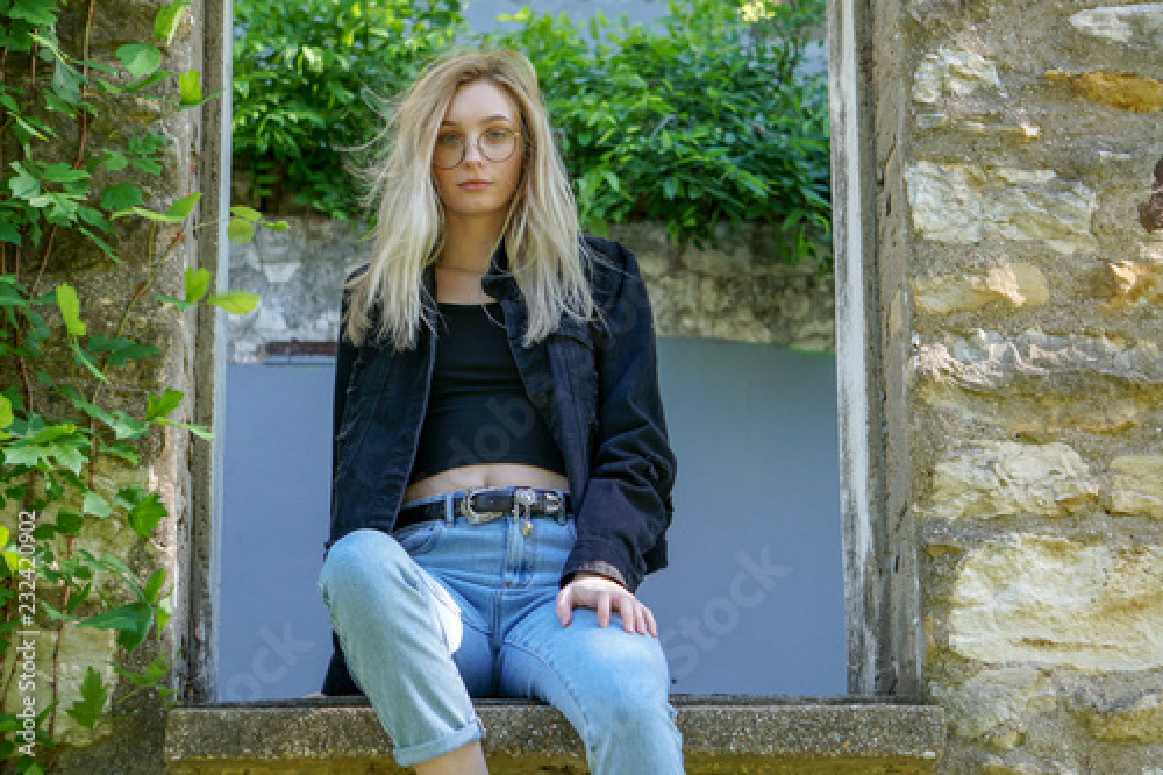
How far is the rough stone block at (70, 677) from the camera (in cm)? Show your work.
Edges: (73, 622), (73, 746)
Actual size ≈ 18.5 cm
Apparent size = 746 − 622 = 124 px
Focal length ≈ 1480 px
Depth = focal length × actual size / apparent size = 1480 × 18.5 / 124 = 220.8 cm
